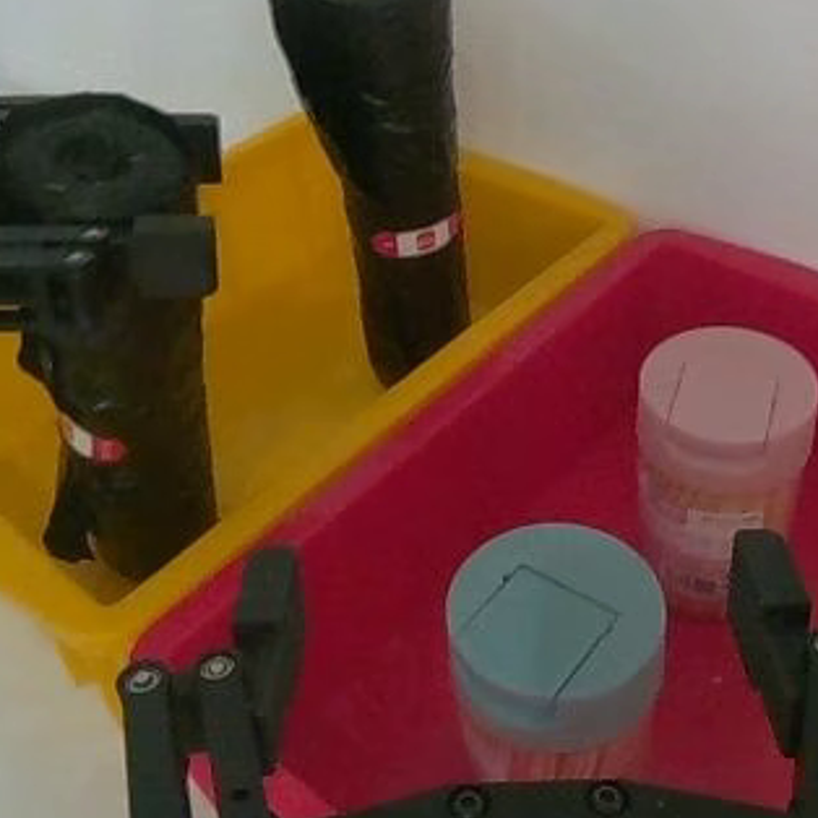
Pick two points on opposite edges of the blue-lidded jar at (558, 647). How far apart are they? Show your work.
True span ≈ 4.5 cm
Opposite edges: (453, 652), (666, 642)
Span in the image = √((666 - 453)² + (652 - 642)²) = 213 px
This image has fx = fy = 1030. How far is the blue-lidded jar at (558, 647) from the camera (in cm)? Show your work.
Depth = focal length · true span / span in the image = 1030 · 4.5 / 213 = 21.8 cm
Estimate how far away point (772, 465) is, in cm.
26.8
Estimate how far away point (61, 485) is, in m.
0.309
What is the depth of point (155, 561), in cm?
32.0
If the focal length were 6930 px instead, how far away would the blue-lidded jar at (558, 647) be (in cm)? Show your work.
Depth = focal length · true span / span in the image = 6930 · 4.5 / 213 = 146.4 cm
